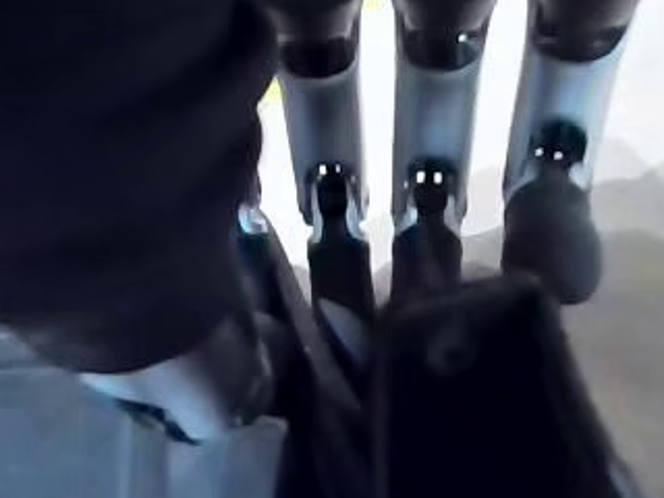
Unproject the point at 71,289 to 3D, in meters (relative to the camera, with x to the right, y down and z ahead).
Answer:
(-0.027, 0.004, 0.067)

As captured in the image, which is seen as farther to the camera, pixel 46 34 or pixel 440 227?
pixel 440 227

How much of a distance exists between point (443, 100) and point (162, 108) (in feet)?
0.27

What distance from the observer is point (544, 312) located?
0.08 metres

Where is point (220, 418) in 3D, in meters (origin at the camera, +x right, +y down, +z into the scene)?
(-0.017, 0.025, 0.096)

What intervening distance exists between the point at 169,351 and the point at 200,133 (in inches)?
1.26

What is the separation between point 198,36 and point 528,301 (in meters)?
0.05

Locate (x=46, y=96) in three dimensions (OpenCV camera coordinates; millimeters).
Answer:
(-22, -12, 52)

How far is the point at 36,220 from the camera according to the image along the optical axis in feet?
0.20

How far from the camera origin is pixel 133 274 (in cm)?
6.9

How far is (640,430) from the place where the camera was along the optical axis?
0.12 metres

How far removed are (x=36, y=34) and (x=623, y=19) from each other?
0.292ft

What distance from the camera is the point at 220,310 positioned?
0.279 ft

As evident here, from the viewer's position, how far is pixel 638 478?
11.0 cm

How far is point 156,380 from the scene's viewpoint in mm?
85

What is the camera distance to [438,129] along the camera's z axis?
13.5 centimetres

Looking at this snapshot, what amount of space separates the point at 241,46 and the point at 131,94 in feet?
0.04

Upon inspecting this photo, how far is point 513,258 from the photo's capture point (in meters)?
0.13

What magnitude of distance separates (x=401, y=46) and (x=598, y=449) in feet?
0.27
